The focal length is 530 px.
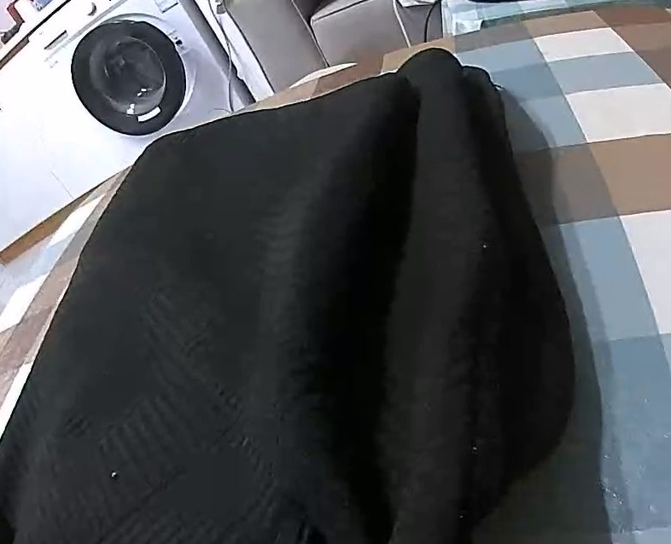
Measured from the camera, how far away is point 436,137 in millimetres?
242

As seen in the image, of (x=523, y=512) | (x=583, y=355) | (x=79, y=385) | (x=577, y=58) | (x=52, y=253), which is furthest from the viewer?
(x=52, y=253)

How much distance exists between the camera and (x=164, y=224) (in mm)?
302

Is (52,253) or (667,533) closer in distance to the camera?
(667,533)

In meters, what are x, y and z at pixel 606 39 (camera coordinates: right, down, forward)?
(0.211, -0.207, 0.354)

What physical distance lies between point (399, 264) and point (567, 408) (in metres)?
0.079

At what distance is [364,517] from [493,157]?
0.573 ft

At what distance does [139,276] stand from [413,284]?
0.166 meters

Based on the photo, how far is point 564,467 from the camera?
5.01 inches

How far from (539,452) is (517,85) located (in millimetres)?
285

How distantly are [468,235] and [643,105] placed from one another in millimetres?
186

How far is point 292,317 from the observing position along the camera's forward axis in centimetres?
16.8

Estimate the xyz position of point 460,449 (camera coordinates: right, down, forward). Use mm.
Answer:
(31, 43, 120)

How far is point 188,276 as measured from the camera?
25.7cm

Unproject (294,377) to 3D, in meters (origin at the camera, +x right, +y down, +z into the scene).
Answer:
(-0.012, 0.031, 0.149)

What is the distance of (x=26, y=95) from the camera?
2.200 metres

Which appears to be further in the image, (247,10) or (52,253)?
(247,10)

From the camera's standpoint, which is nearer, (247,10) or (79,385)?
(79,385)

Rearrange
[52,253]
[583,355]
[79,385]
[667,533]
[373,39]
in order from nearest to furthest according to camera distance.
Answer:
1. [667,533]
2. [583,355]
3. [79,385]
4. [52,253]
5. [373,39]

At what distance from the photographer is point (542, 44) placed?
1.254 ft

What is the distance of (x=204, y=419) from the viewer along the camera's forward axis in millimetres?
181

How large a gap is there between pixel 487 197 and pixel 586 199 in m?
0.057

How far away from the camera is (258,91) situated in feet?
6.902
